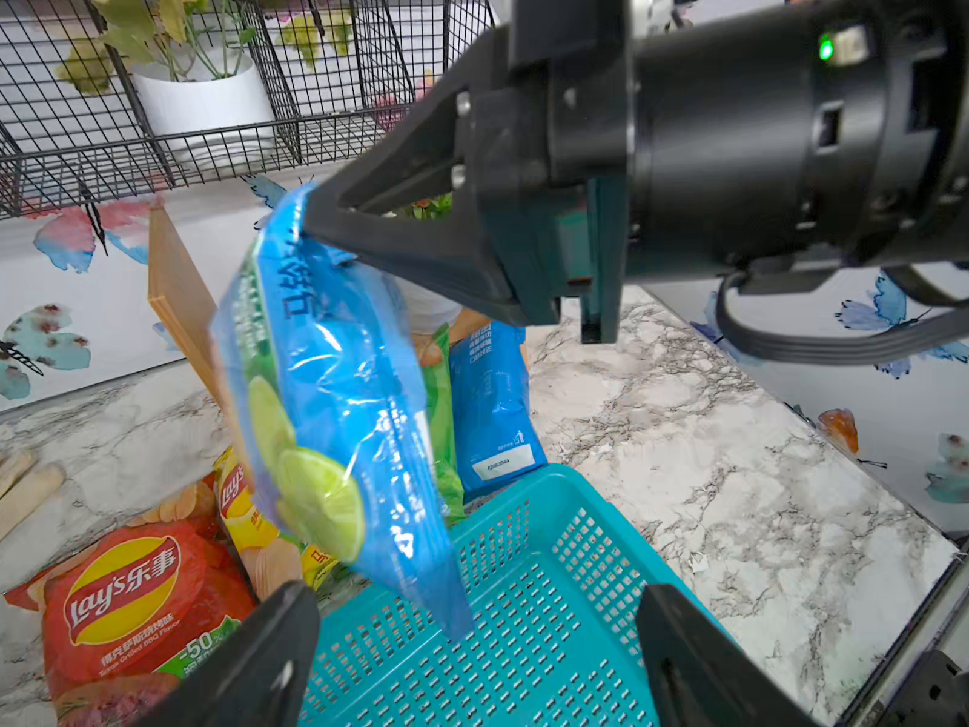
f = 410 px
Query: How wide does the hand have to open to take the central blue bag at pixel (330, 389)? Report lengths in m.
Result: 0.068
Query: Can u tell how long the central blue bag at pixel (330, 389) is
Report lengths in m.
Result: 0.121
